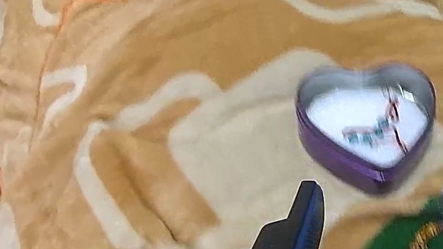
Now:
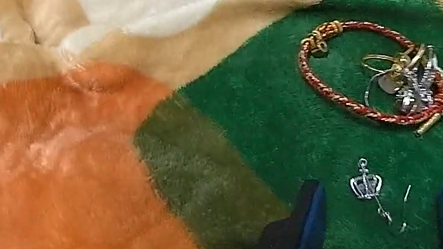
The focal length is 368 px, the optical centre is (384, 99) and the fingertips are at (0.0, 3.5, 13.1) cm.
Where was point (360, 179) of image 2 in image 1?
out of view
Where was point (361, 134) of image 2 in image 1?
out of view
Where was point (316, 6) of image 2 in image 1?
[417, 216]
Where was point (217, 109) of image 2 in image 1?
out of view
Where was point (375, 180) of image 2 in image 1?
out of view
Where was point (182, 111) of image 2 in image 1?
out of view
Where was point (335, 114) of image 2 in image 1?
out of view
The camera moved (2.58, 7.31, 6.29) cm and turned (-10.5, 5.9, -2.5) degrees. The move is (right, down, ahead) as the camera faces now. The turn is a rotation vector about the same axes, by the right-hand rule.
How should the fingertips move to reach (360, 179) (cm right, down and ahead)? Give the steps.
In image 1: out of view, so can't triangulate
Estimated depth ≈ 12.4 cm
Right of the camera = (x - centre x) * depth / focal length = (360 - 384) * 12.4 / 368 = -0.8 cm
Down from the camera = (y - centre y) * depth / focal length = (179 - 99) * 12.4 / 368 = 2.7 cm
From the fingertips = (right, down, depth) - fingertips = (-0.8, 2.7, 12.4) - (0.0, 3.5, 13.1) = (-0.8, -0.8, -0.7) cm
Is that point where the fingertips would close? yes
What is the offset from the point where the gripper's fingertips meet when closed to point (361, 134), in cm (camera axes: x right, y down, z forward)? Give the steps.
In image 1: out of view, so can't triangulate
Estimated depth ≈ 13.5 cm
Right of the camera = (x - centre x) * depth / focal length = (361 - 384) * 13.5 / 368 = -0.8 cm
Down from the camera = (y - centre y) * depth / focal length = (134 - 99) * 13.5 / 368 = 1.3 cm
From the fingertips = (right, down, depth) - fingertips = (-0.8, 1.3, 13.5) - (0.0, 3.5, 13.1) = (-0.8, -2.2, 0.4) cm
Is that point where the fingertips would close? no
